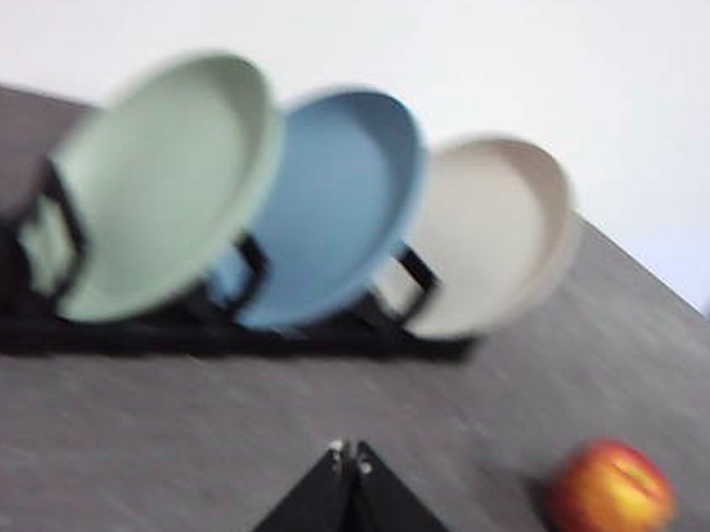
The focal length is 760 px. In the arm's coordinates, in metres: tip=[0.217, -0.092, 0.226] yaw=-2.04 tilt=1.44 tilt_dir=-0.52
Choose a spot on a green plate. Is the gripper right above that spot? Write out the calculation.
Green plate: pixel (161, 182)
Spot straight below the gripper: below the picture
Error right in the picture ≈ -0.084 m
Error up in the picture ≈ 0.383 m
Picture right, in the arm's axes = (cos(yaw), sin(yaw)) = (cos(-2.04), sin(-2.04)) = (-0.452, -0.892)
Picture up, in the arm's axes = (-sin(yaw), cos(yaw)) = (0.892, -0.452)
Move = error right * picture right + error up * picture up = -0.084 * (-0.452, -0.892) + 0.383 * (0.892, -0.452) = (0.380, -0.098) m
Goal = tip + move = (0.217, -0.092) + (0.380, -0.098) = (0.597, -0.190) m
Distance to move = sqrt(0.380^2 + (-0.098)^2) = 0.392 m
Lined up (within 0.02 m)? 0.392 >= 0.02, so no
